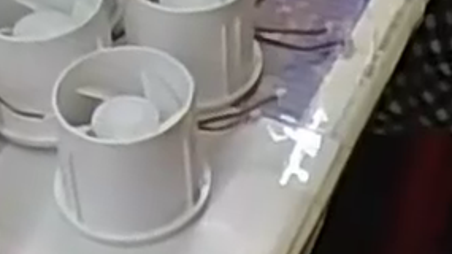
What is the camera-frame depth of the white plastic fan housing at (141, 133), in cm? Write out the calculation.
Opposite edges: (131, 45), (131, 245)
Physical size across the line of sight: about 7.3 cm
Apparent size = 245 - 45 = 200 px
Focal length: about 1110 px
Distance = focal length * physical size / apparent size = 1110 * 7.3 / 200 = 40.5 cm
